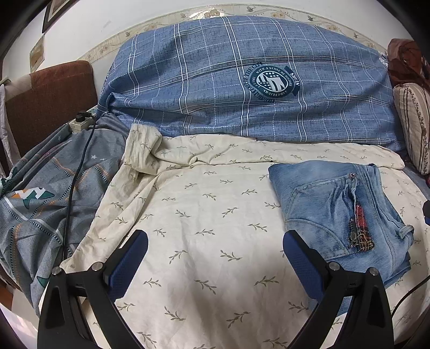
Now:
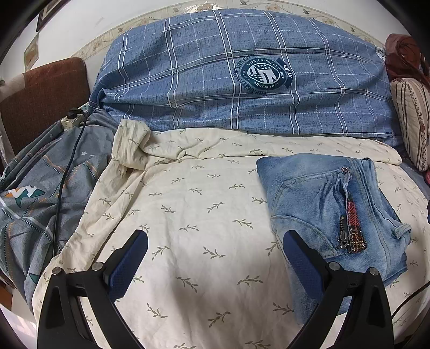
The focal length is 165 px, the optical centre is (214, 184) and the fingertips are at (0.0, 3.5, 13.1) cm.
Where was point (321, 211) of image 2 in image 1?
[332, 215]
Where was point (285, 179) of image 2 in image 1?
[298, 185]
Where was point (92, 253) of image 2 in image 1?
[105, 256]
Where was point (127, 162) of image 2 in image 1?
[140, 166]
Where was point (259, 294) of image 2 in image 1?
[275, 294]
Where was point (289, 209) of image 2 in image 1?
[303, 213]
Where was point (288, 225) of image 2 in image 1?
[303, 228]
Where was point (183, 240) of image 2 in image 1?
[200, 244]
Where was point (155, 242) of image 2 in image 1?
[172, 246]
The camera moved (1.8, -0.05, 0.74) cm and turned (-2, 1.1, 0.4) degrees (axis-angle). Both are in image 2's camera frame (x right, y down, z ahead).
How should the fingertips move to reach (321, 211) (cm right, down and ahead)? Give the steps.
Same point in image 1: (332, 215)
Lens distortion: too large to triangulate
Depth by eye: about 13.7 cm
Right of the camera: about 10.6 cm
Down from the camera: about 2.7 cm
From the fingertips = (right, down, depth) - fingertips = (10.6, 2.7, 13.7) - (0.0, 3.5, 13.1) = (10.6, -0.8, 0.6) cm
Between the fingers? no
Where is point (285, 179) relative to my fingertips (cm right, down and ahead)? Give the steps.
Same point in image 1: (298, 185)
Lens distortion: small
Corrected for the turn = (298, 185) rotated by (2, -1.1, -0.4) degrees = (294, 179)
Shift in x = 294 - 285 = 9 px, too small to triangulate
Depth by eye: about 19.3 cm
Right of the camera: about 8.9 cm
Down from the camera: about -0.7 cm
From the fingertips = (right, down, depth) - fingertips = (8.9, -0.7, 19.3) - (0.0, 3.5, 13.1) = (8.9, -4.2, 6.2) cm
Between the fingers? no
